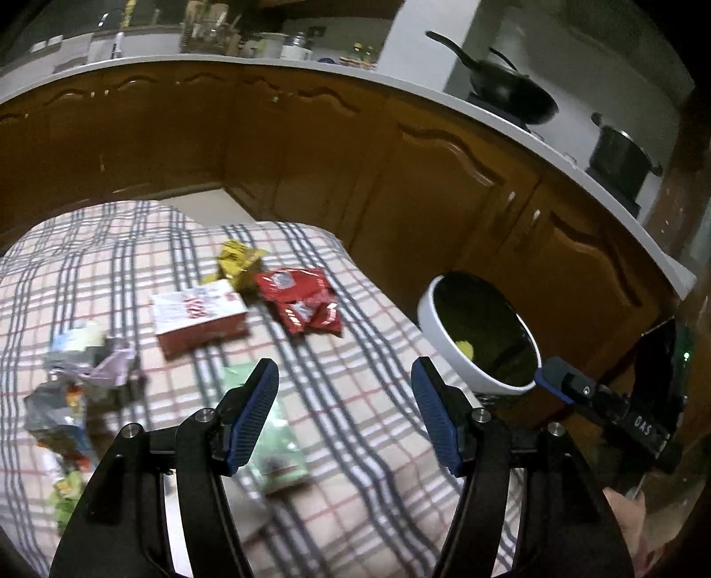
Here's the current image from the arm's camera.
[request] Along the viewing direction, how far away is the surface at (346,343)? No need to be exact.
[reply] 0.27 metres
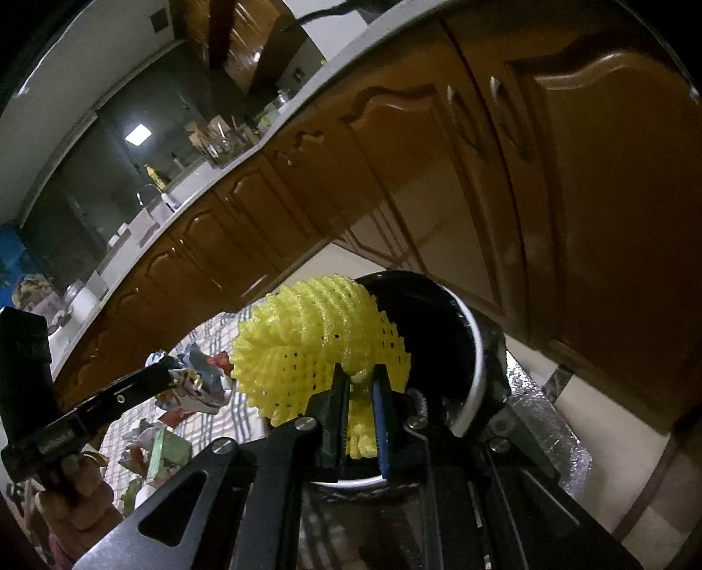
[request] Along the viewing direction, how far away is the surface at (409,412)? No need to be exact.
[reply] 0.09 metres
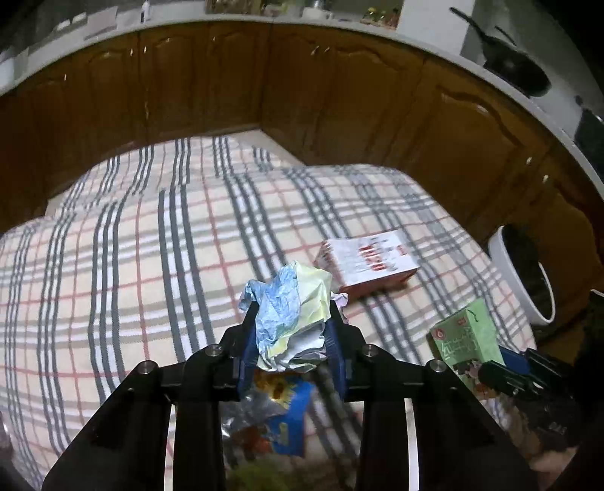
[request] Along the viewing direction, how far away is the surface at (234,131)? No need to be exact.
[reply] 1.31 metres
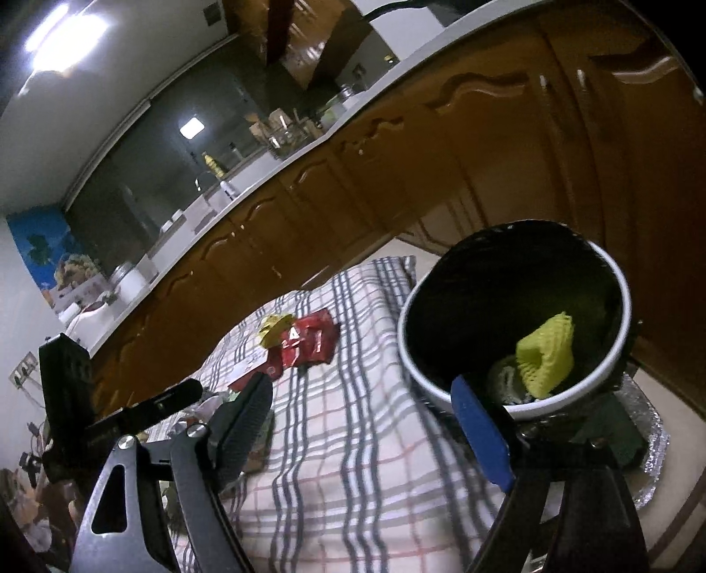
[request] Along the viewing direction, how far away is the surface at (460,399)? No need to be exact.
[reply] 0.10 metres
